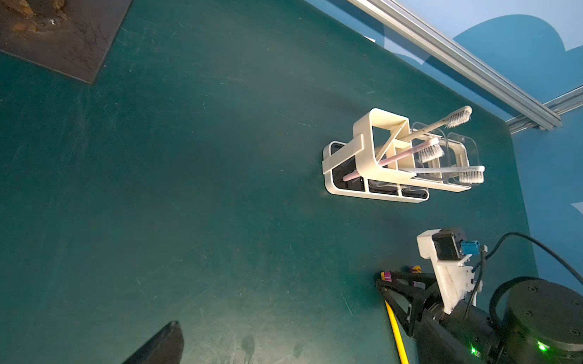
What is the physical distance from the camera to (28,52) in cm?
26.2

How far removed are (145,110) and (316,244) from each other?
27.5 centimetres

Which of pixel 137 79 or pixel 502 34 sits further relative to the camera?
pixel 502 34

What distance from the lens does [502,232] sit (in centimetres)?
54.9

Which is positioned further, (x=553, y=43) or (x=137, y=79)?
(x=553, y=43)

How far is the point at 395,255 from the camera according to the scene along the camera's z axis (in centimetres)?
39.6

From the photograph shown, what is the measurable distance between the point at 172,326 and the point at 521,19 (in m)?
0.733

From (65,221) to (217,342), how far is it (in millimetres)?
194

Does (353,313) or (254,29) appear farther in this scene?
(254,29)

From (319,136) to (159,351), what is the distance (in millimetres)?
351

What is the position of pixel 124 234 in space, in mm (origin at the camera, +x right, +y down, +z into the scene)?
(-178, 53, 255)

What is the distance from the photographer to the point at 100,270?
0.240 metres

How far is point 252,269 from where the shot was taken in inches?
11.74

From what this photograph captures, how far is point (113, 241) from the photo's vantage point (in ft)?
0.821

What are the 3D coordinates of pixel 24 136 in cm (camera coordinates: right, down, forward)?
(-26.5, -4.3, 24.5)

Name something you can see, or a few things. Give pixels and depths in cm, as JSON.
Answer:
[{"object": "plate", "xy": [51, 16], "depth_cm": 27.5}, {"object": "white toothbrush holder", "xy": [364, 136], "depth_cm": 29.4}]

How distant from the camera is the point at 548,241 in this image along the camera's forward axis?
57.9cm

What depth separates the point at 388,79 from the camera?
50.9 centimetres
